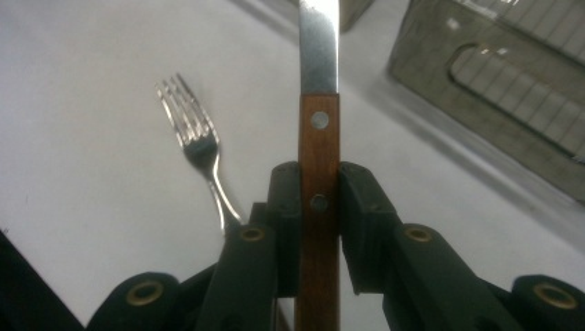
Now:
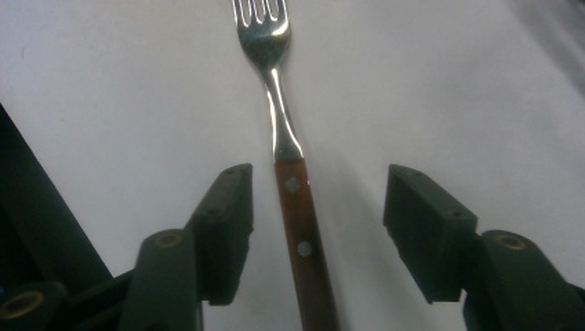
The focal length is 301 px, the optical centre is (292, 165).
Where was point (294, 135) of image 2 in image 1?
[235, 211]
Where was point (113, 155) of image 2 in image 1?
[104, 259]
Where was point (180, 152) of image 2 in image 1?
[154, 245]
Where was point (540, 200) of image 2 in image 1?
[416, 214]
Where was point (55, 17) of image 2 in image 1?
[51, 169]
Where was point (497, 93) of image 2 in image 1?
[365, 149]
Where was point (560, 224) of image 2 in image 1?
[434, 227]
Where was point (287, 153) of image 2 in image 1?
[232, 226]
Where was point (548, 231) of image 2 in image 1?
hidden
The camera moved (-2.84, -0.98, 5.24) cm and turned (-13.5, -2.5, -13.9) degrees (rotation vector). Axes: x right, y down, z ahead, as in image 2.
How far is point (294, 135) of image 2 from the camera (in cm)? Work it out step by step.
Same point in image 1: (235, 211)
Lens distortion: small
Without the rotation = (235, 211) rotated by (13.5, 2.5, 13.9) degrees = (248, 127)
Parallax in x = 248 − 294 = -46 px
Pixels from centre = 248 − 292 = -44 px
Depth = (focal length × move right − pixels from centre × move ahead) ÷ parallax = (301 × (-2.84) − (-44) × 5.24) ÷ (-46) = (-854.84 − (-230.56)) ÷ (-46) = -624.28 ÷ (-46) = 13.6 cm
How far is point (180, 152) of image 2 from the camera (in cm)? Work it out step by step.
Same point in image 1: (154, 245)
Lens distortion: small
Without the rotation = (154, 245) rotated by (13.5, 2.5, 13.9) degrees = (166, 140)
Parallax in x = 166 − 180 = -14 px
Pixels from centre = 166 − 292 = -126 px
Depth = (focal length × move right − pixels from centre × move ahead) ÷ parallax = (301 × (-2.84) − (-126) × 5.24) ÷ (-14) = (-854.84 − (-660.24)) ÷ (-14) = -194.6 ÷ (-14) = 13.9 cm
